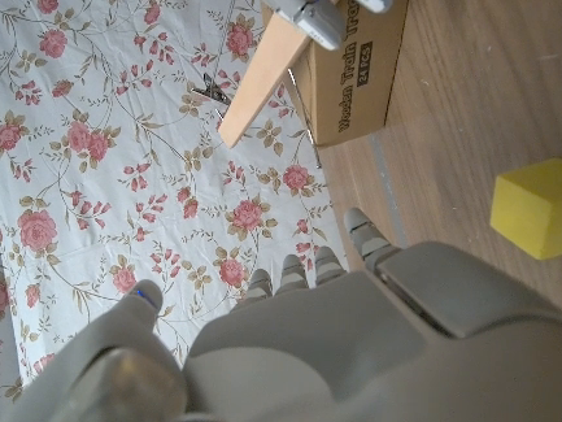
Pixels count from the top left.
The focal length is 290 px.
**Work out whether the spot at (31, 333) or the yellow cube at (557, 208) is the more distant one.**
The spot at (31, 333) sits farther back.

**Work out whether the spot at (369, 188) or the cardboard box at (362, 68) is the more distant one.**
The spot at (369, 188) sits farther back.

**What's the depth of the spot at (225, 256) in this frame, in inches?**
22.5in.

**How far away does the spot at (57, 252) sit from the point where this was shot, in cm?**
It's 55.2cm away.

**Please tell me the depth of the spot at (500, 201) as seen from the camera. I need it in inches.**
5.7in.

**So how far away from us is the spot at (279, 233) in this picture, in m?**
The depth is 0.579m.

